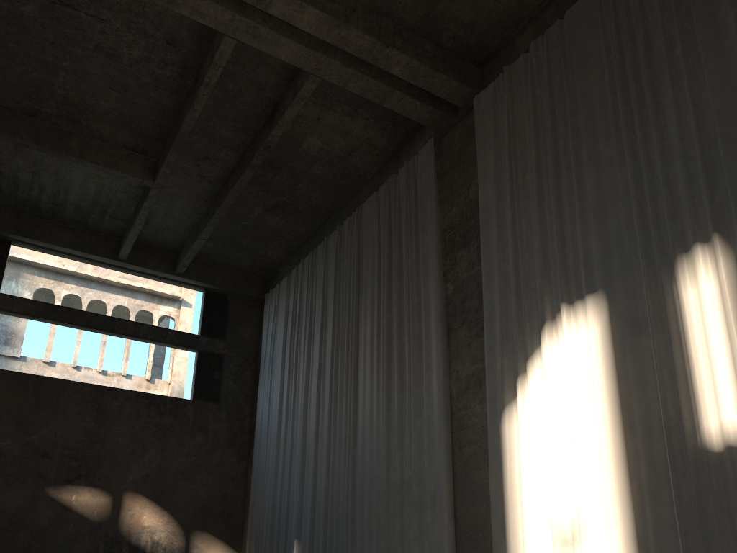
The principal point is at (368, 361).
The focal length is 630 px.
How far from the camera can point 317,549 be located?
11.9m

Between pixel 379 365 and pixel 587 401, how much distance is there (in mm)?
4762

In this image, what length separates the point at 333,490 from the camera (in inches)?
467

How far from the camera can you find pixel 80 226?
50.7 ft

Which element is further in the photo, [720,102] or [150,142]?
[150,142]

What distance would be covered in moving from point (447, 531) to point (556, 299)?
351 cm

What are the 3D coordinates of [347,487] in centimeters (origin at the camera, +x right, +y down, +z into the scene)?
(-37, 226, 1137)

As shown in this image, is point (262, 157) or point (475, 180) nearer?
point (475, 180)

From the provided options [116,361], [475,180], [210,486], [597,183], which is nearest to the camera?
[597,183]

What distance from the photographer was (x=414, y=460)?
9.69 m

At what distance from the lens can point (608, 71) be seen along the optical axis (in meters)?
7.80

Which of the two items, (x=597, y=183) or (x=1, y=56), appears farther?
(x=1, y=56)

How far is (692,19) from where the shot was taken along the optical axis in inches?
274

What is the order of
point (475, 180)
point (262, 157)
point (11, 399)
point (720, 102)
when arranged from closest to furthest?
point (720, 102)
point (475, 180)
point (262, 157)
point (11, 399)

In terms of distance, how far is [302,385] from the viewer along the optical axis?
46.0 ft

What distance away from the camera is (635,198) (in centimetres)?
701

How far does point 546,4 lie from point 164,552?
43.9 ft

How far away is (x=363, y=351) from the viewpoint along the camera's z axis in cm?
1189

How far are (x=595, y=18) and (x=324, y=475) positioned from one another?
864 centimetres

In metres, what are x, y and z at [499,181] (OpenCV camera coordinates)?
(1.93, -2.66, 9.30)

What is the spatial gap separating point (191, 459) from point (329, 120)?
28.8 feet

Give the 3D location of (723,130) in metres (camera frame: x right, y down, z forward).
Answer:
(3.52, -2.29, 6.28)

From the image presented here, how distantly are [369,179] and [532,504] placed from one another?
8.36 m
